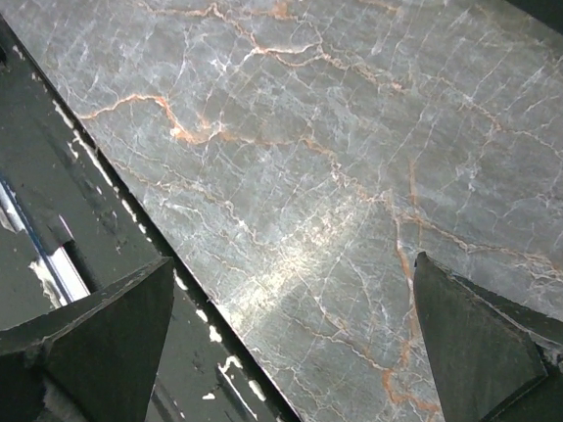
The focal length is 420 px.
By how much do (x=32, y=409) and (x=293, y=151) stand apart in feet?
0.556

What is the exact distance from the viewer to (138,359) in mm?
115

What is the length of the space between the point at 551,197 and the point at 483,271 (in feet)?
0.140

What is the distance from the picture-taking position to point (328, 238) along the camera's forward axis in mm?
202

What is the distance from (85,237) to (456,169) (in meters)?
0.206

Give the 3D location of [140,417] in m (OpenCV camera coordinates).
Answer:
(-0.039, 0.057, 0.117)

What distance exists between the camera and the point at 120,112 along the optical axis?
0.267 m

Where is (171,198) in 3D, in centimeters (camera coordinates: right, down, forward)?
(-6.1, -0.7, 23.8)

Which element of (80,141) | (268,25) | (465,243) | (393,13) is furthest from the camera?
(80,141)

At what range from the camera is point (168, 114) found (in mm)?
254

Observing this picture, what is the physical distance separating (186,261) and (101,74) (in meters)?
0.145

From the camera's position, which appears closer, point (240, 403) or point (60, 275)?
point (240, 403)

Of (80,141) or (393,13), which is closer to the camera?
(393,13)

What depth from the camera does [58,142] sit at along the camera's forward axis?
10.92 inches

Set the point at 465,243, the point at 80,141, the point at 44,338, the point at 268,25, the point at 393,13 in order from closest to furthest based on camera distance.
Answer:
the point at 44,338
the point at 465,243
the point at 393,13
the point at 268,25
the point at 80,141

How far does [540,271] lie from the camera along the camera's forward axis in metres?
0.168

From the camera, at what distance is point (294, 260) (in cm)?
20.5

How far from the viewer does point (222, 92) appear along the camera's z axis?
244mm

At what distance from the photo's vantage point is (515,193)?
0.586ft

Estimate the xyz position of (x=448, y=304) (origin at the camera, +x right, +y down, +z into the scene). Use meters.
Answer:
(0.045, 0.025, 0.111)

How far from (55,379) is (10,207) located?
0.779ft

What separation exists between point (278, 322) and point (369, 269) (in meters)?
0.050

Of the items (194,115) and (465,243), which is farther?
(194,115)
